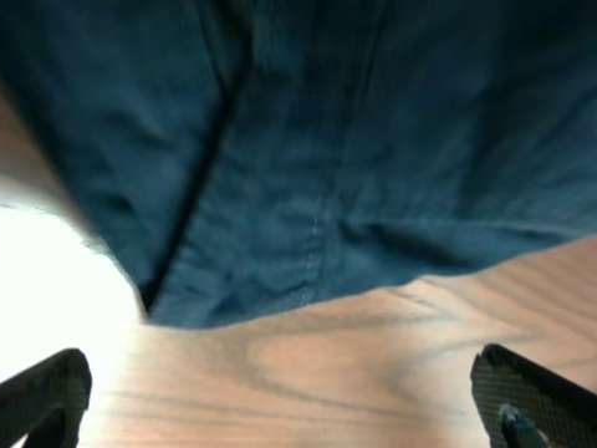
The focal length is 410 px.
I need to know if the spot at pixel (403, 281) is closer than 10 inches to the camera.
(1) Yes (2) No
(1) Yes
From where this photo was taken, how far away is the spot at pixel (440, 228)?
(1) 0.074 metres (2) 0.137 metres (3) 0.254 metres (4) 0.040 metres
(2) 0.137 metres
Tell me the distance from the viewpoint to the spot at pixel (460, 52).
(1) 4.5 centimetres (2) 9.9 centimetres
(2) 9.9 centimetres
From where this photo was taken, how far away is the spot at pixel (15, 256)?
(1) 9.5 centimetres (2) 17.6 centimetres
(1) 9.5 centimetres
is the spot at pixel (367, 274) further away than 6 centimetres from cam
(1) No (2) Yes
(2) Yes
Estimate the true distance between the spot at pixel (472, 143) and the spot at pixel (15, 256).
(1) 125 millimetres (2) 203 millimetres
(1) 125 millimetres
